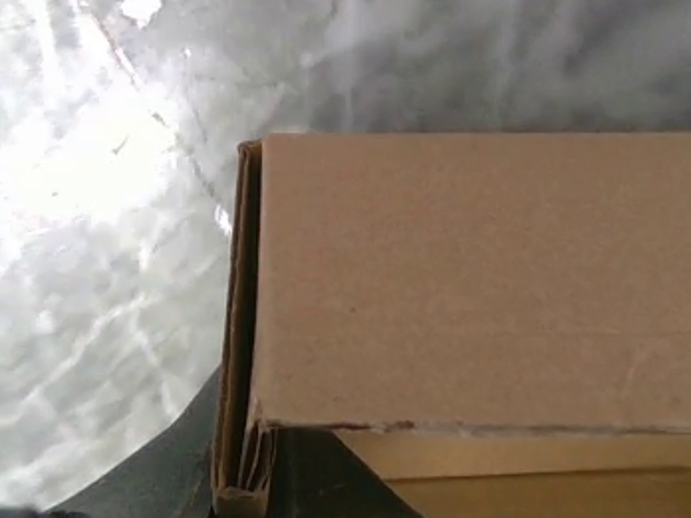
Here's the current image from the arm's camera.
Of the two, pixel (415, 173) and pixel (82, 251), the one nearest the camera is pixel (415, 173).
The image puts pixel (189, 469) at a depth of 9.0 centimeters.
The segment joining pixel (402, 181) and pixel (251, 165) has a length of 2.4 centimeters.
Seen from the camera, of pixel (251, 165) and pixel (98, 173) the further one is pixel (98, 173).
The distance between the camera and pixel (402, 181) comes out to 11.2 centimeters.
